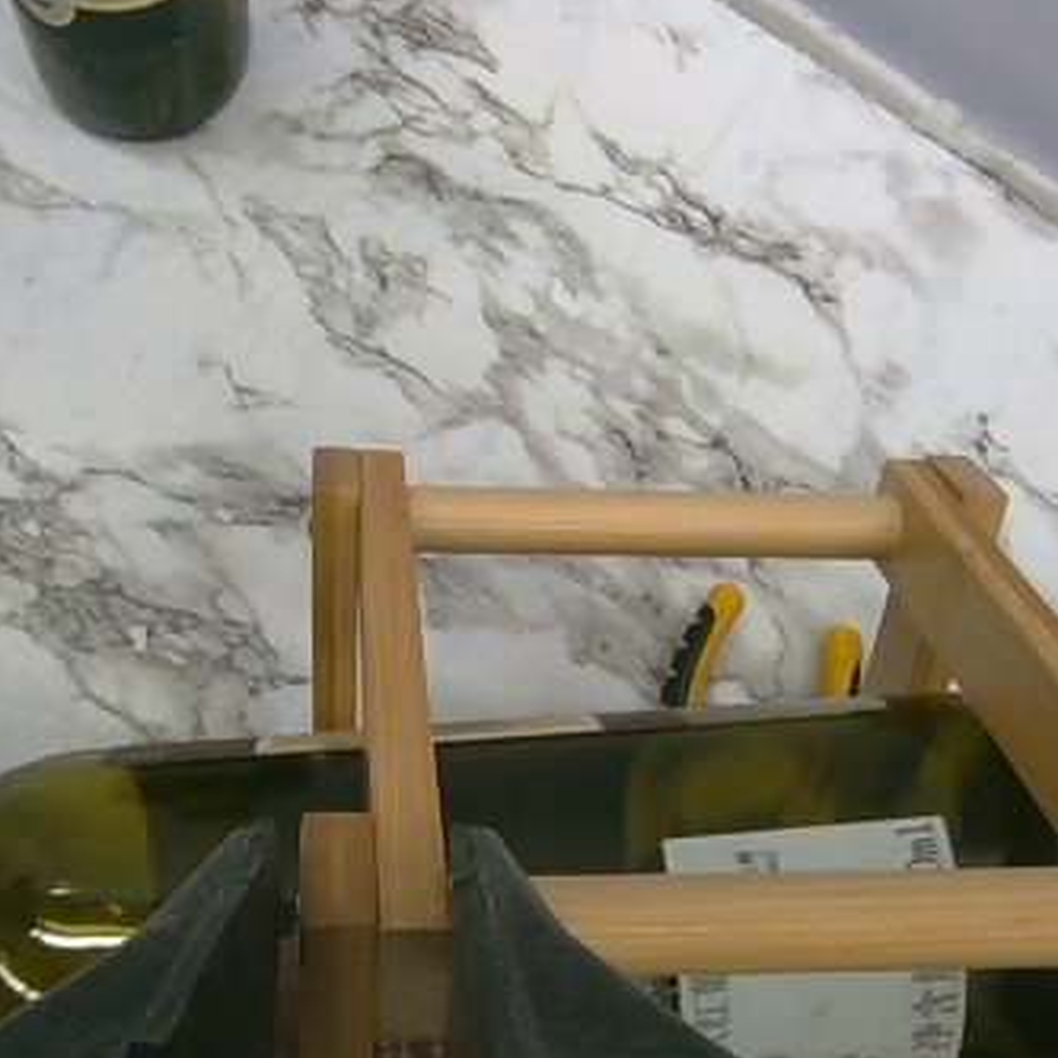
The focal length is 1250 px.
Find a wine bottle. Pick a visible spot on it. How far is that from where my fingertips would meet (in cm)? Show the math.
Where the fingertips would meet: pixel (362, 858), depth ≈ 14.9 cm
Wine bottle: pixel (129, 14), depth ≈ 35.4 cm
Ahead = object depth - fingertip depth = 35.4 - 14.9 = 20.5 cm
Right of the fingertips ≈ -7.5 cm
Down from the fingertips ≈ -21.4 cm
Straight-line distance = sqrt(ahead^2 + right^2 + down^2) = sqrt(20.5^2 + (-7.5)^2 + (-21.4)^2) = 30.6 cm
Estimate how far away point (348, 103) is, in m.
0.426
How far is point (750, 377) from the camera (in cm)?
41.8
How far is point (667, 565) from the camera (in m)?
0.404
